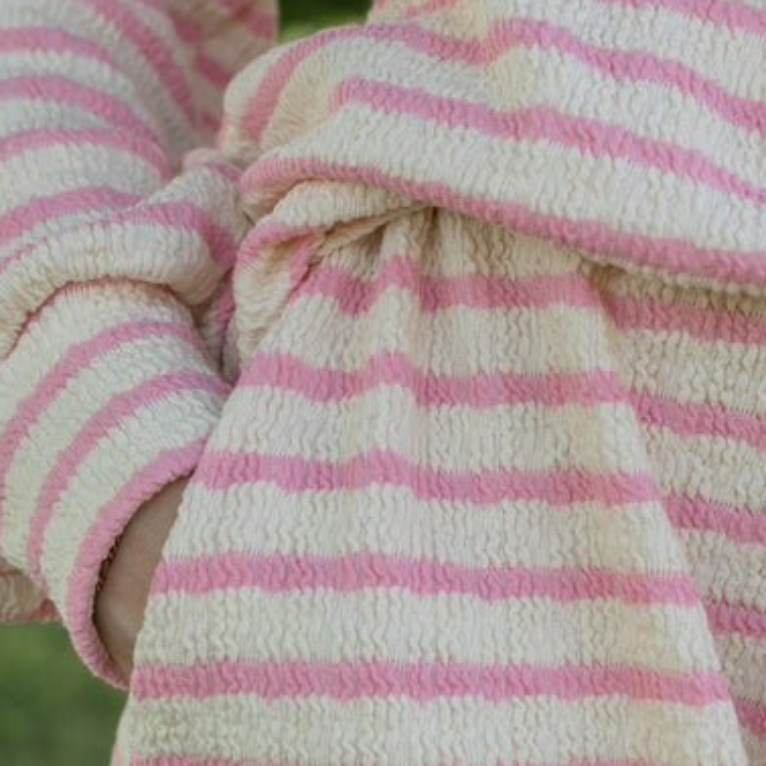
> how far the spot at (152, 398) from the sleeve cuff at pixel (75, 444)
Answer in centimetres.
2.6 cm
> What's the depth of the spot at (82, 325) in this frame in centimetres?
91.2 cm
> Estimate depth: the sleeve cuff at pixel (75, 444). Answer in centimetres.
89.1 cm
> Estimate the true distance between the spot at (313, 491) and the spot at (82, 325). Answer in centimetres.
11.9 cm
> Under 30 cm from the camera, the spot at (313, 491)?
No
